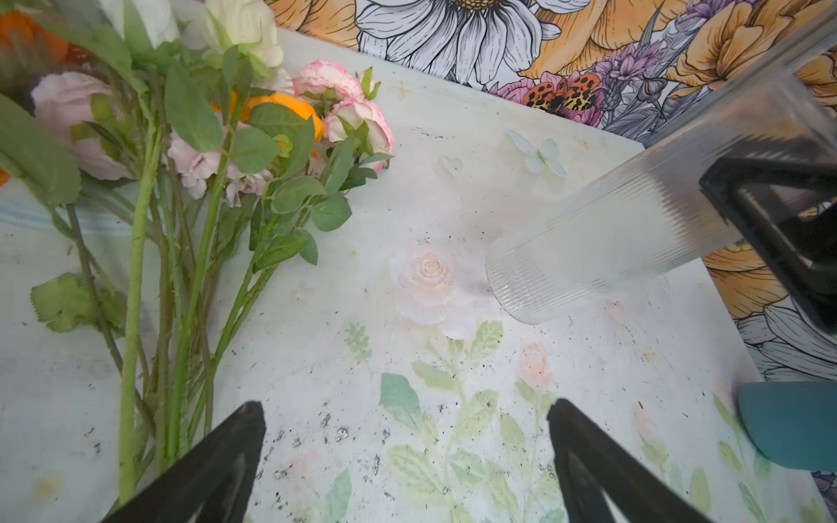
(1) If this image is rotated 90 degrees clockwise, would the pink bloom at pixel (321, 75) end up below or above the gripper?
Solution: above
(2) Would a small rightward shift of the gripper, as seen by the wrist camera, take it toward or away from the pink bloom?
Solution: away from
